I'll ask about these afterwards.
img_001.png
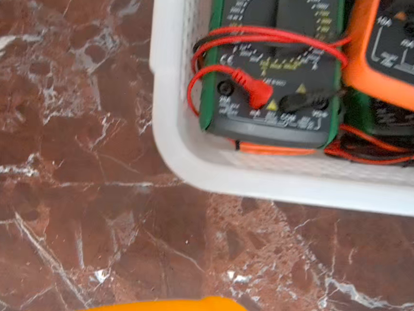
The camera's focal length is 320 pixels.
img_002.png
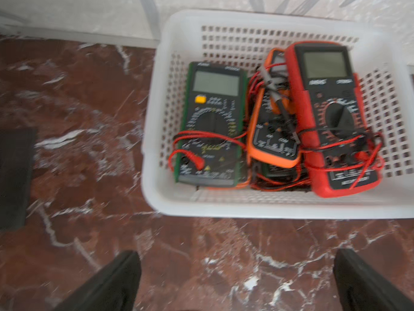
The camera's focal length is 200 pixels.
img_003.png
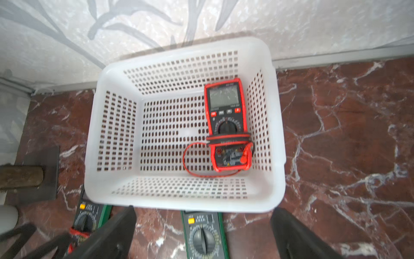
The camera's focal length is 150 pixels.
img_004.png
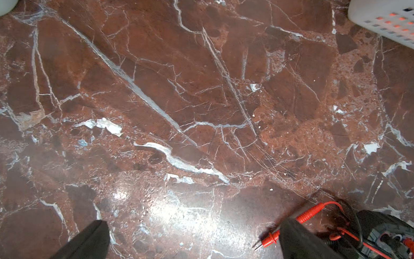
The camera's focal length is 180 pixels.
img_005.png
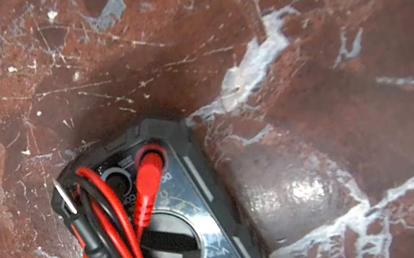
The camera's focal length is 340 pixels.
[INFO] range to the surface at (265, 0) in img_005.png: 5.9 inches
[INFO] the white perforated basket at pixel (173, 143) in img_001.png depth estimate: 7.0 inches
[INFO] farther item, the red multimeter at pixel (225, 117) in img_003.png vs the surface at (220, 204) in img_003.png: the red multimeter at pixel (225, 117) in img_003.png
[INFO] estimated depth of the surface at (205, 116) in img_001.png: 7.9 inches
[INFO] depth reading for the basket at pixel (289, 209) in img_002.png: 8.5 inches
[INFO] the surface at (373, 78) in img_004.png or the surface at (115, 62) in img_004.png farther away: the surface at (373, 78) in img_004.png
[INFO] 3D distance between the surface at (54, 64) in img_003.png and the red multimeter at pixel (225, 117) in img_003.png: 19.9 inches
